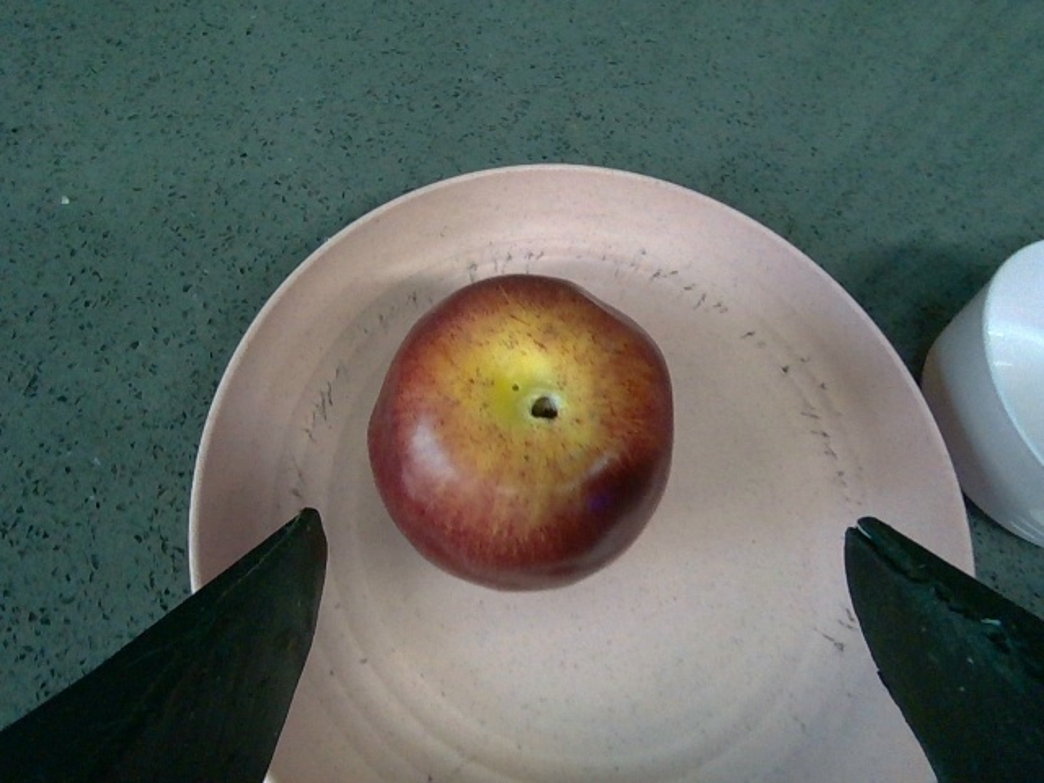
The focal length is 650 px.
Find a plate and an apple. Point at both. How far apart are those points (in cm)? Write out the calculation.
Plate: at (769, 491), depth ~ 21.3 cm
Apple: at (524, 428), depth ~ 13.5 cm
Gap across the image ~ 8.4 cm
Depth gap = 21.3 - 13.5 = 7.8 cm
Straight-line distance = sqrt(gap across the image**2 + depth gap**2) = sqrt(8.4**2 + 7.8**2) = 11.5 cm
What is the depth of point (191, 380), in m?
0.200
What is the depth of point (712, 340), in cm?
23.3
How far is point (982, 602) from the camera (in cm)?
7.8
